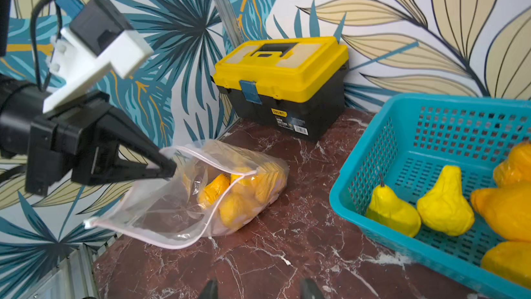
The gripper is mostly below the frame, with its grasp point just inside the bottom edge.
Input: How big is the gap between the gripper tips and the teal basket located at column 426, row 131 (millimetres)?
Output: about 441 millimetres
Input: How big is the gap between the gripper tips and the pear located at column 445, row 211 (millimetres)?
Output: about 320 millimetres
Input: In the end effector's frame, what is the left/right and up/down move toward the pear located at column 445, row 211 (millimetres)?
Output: right by 250 millimetres, then down by 94 millimetres
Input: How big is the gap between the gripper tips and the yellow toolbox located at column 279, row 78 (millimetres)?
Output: about 438 millimetres
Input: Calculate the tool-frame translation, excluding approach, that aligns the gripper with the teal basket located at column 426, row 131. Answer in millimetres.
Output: right by 302 millimetres, then down by 37 millimetres
